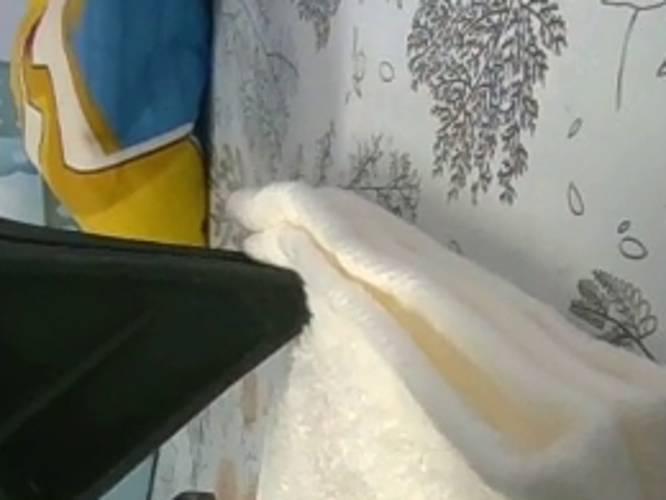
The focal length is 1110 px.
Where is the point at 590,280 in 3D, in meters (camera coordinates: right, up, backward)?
(0.035, -0.004, -0.150)

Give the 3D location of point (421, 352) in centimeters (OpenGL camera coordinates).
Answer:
(1.4, -1.6, -16.8)

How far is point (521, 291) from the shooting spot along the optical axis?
16.8 centimetres

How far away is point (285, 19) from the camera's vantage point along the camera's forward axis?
30.1 centimetres

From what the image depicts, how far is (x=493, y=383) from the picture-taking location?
14.9 centimetres

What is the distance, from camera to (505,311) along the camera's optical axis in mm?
160

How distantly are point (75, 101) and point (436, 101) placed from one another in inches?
8.14

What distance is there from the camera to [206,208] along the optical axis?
0.401 m

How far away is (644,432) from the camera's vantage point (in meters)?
0.126

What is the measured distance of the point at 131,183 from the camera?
388mm

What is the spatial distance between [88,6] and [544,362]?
0.864 ft

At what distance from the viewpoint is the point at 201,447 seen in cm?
40.8

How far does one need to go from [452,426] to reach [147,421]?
0.112m

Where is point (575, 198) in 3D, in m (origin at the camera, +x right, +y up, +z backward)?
(0.034, 0.007, -0.155)

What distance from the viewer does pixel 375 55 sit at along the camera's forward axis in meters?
0.233
